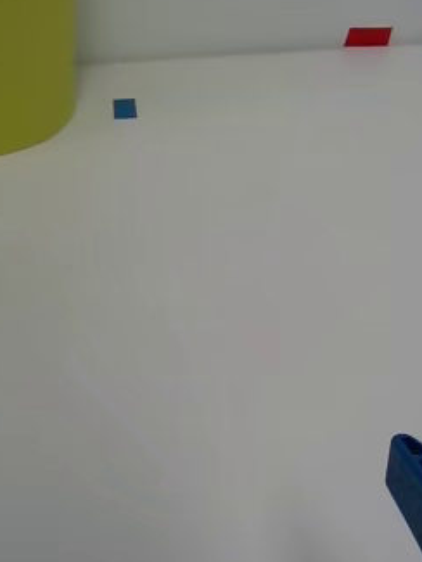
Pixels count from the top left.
Input: Does the spot at pixel (294, 510) fall at a range of less than 5.4in from the camera? Return a boolean.
Output: false
Input: Does the spot at pixel (281, 512) fall at a range of less than 20in from the camera? Return a boolean.
Output: true
Input: Does the spot at pixel (82, 402) fall at a range of less than 5in from the camera? Return a boolean.
Output: false
Input: Does the spot at pixel (327, 364) fall at a range of less than 23in from the camera? Return a boolean.
Output: true
